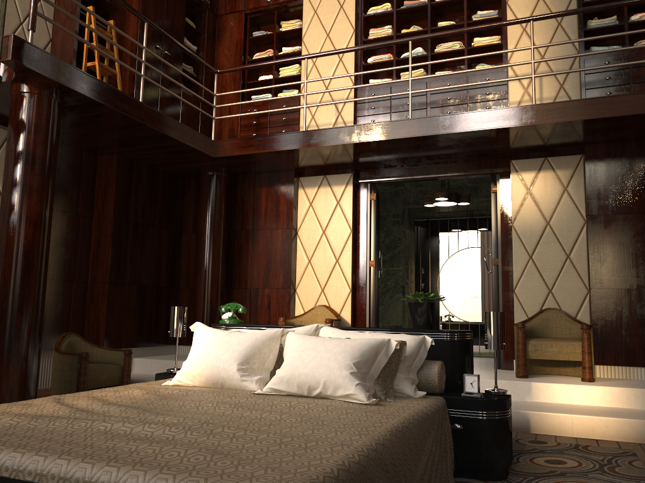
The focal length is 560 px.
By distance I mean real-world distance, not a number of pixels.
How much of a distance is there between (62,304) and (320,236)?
96.8 inches

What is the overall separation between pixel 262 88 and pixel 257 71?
4.72ft

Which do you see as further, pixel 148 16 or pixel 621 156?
pixel 148 16

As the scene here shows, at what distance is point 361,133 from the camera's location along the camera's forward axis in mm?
4796

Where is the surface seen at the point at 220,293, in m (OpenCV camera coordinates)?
(-1.02, 0.52, 5.56)

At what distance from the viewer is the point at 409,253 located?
7107mm

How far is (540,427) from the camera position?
357 cm

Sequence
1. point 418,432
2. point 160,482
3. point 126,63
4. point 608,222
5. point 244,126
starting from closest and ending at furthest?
point 160,482
point 418,432
point 608,222
point 126,63
point 244,126

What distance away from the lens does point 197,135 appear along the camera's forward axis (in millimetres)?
5105

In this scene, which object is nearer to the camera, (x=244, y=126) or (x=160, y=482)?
(x=160, y=482)

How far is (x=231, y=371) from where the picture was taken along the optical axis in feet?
8.03

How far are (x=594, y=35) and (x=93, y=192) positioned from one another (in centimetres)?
489

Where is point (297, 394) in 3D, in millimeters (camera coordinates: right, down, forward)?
(-104, 644, 2345)

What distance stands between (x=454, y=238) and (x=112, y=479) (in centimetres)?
620

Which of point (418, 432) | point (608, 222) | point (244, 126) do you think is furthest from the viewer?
point (244, 126)

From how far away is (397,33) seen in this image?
229 inches

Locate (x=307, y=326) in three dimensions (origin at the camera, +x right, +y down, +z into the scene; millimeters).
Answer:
(-82, 452, 2961)

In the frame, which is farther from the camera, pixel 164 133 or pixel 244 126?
pixel 244 126

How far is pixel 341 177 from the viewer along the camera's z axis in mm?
5620

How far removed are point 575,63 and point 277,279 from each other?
134 inches

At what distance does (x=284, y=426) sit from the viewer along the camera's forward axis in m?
1.72

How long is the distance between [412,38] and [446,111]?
882 millimetres

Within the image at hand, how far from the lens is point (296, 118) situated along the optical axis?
5979mm
